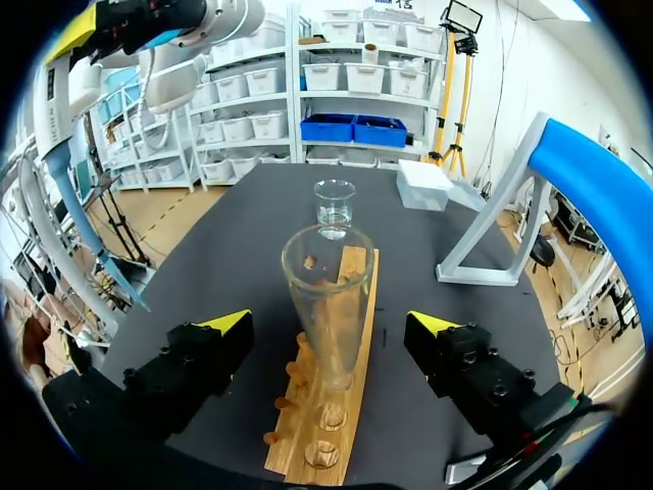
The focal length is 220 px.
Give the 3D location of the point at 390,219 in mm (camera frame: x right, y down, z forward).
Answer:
(116, -36, 410)

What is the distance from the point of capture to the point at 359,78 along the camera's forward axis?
121.7cm

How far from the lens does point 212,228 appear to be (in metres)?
0.391

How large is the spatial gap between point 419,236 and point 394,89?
147.3 centimetres

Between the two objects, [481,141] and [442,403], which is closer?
[442,403]

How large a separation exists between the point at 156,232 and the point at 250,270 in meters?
2.068

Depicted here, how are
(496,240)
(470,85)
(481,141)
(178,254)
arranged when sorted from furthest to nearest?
(481,141)
(470,85)
(496,240)
(178,254)

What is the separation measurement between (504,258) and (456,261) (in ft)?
0.558

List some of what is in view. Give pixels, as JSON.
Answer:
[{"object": "tube", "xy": [327, 277]}]

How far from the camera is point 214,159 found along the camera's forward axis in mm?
2163

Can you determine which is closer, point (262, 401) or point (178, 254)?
point (262, 401)

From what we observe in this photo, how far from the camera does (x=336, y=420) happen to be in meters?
0.101

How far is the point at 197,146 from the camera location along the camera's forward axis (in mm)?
1838

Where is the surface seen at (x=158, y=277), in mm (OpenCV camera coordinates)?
(-303, 69, 286)

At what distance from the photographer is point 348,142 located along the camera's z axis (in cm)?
159.5

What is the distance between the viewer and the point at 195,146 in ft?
6.022

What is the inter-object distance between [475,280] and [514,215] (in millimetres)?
2538

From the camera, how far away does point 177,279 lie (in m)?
0.287
